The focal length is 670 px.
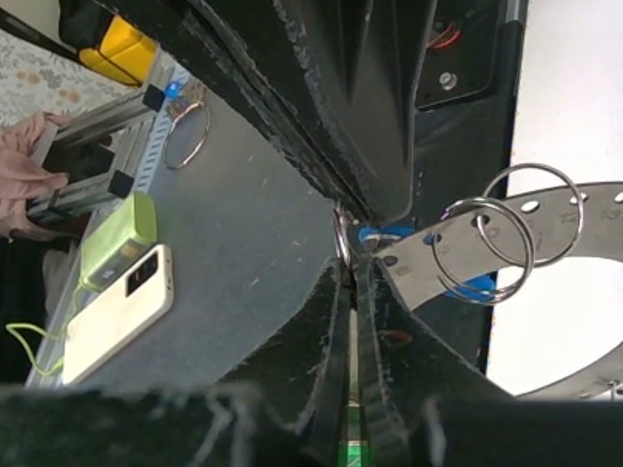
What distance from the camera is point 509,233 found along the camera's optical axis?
0.152m

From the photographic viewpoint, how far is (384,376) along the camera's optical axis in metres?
0.082

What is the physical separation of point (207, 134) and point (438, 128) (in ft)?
1.071

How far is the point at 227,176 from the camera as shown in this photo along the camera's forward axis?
0.668 meters

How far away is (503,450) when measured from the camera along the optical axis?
0.031m

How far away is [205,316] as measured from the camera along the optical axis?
596mm

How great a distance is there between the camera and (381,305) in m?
0.109

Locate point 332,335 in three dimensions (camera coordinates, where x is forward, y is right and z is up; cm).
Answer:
(9.8, 0.3, -1.5)

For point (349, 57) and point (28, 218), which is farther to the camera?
point (28, 218)

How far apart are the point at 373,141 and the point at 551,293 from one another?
0.852 feet

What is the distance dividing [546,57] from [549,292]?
0.173 metres

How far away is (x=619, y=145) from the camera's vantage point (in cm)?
37.7

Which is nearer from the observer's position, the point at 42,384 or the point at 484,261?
the point at 484,261

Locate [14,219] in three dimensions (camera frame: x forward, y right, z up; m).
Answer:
(0.974, -0.418, 0.022)

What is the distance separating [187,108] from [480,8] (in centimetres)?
40.7

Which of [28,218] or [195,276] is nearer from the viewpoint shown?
[195,276]

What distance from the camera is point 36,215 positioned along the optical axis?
37.16 inches
